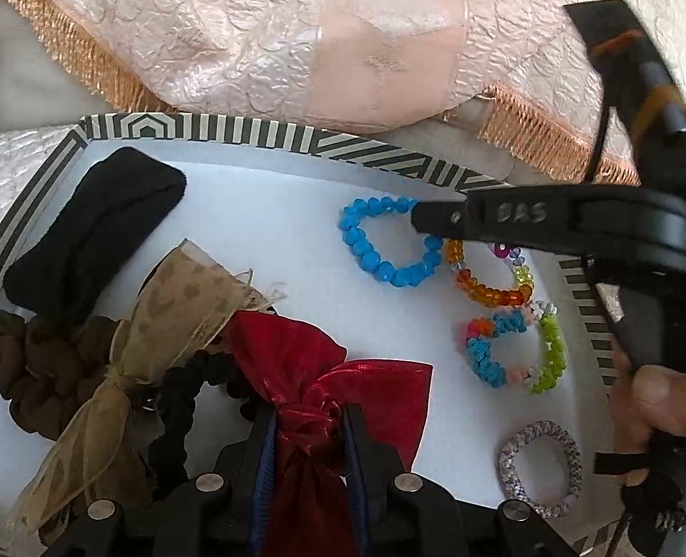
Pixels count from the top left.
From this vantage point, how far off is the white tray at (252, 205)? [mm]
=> 192 mm
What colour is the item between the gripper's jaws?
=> Dark red
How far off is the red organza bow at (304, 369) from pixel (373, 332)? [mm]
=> 52 mm
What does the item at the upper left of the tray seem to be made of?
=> Soft fabric
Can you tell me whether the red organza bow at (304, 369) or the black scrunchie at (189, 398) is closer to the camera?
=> The black scrunchie
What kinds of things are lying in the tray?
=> The tray holds beaded bracelets, scrunchies, two bows, a folded black band and a greyish ring.
